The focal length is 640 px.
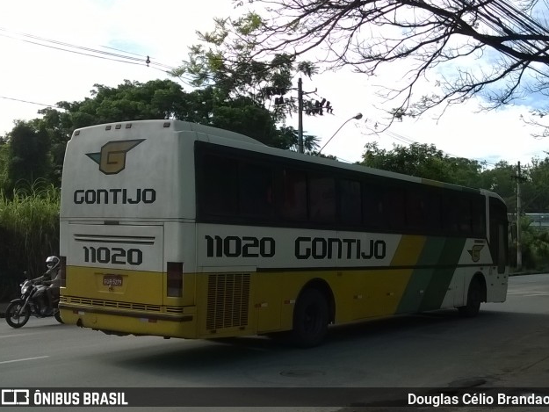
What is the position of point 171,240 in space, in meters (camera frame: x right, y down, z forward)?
(-1.40, 0.47, 8.76)

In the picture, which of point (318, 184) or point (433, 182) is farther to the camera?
point (433, 182)

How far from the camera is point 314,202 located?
1113 centimetres

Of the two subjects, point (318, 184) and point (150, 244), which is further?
point (318, 184)

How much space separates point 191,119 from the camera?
112ft

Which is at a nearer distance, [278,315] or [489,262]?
[278,315]

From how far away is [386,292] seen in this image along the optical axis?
42.6ft

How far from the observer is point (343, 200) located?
11880mm

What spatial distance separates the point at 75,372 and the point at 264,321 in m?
2.83

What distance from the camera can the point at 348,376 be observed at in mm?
8929

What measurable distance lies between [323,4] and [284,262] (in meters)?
4.07

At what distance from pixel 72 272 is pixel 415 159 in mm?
32411

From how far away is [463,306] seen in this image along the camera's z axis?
16.1 m

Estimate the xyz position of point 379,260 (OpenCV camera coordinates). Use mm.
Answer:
(2070, 1078, 12762)

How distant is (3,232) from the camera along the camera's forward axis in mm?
20643

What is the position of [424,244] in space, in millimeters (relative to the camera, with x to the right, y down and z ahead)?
(3309, 851, 14197)

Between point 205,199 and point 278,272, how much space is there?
196 cm

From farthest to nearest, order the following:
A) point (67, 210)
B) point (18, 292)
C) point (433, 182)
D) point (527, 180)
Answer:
point (527, 180) → point (18, 292) → point (433, 182) → point (67, 210)

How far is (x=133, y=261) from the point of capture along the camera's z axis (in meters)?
9.11

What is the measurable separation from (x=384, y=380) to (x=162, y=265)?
11.1 ft

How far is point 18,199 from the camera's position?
71.9ft

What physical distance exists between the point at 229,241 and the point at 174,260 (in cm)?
99

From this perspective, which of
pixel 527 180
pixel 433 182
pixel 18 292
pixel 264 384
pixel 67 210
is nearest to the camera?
pixel 264 384
